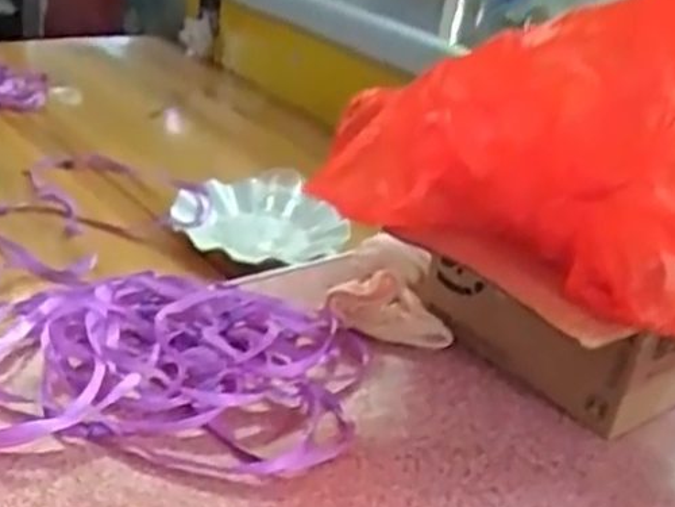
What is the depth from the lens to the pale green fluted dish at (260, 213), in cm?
92.0
